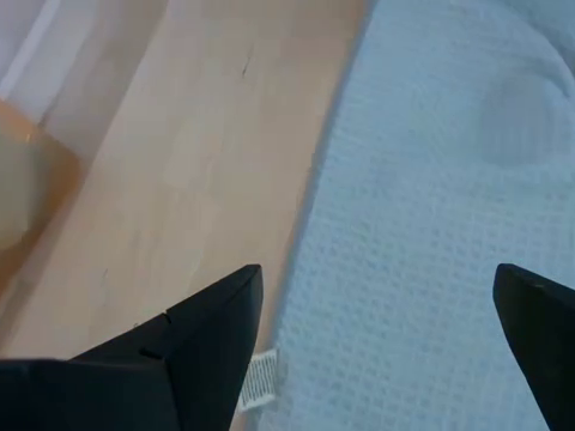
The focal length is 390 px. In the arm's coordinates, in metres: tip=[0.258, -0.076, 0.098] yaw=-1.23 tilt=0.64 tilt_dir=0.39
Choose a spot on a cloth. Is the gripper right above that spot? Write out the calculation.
Cloth: pixel (466, 216)
Where the gripper would land: (365, 311)
Gap right in the image ≈ 0.059 m
Gap up in the image ≈ 0.053 m
Image right, in the arm's axes = (cos(yaw), sin(yaw)) = (cos(-1.23), sin(-1.23)) = (0.334, -0.942)
Image up, in the arm's axes = (-sin(yaw), cos(yaw)) = (0.942, 0.334)
Move = gap right × image right + gap up × image up = 0.059 × (0.334, -0.942) + 0.053 × (0.942, 0.334) = (0.070, -0.038) m
Target = tip + move = (0.258, -0.076) + (0.070, -0.038) = (0.328, -0.114) m
Distance to move = √(0.070² + (-0.038)²) = 0.080 m
Lined up (within 0.02 m)? 0.080 ≥ 0.02, so no
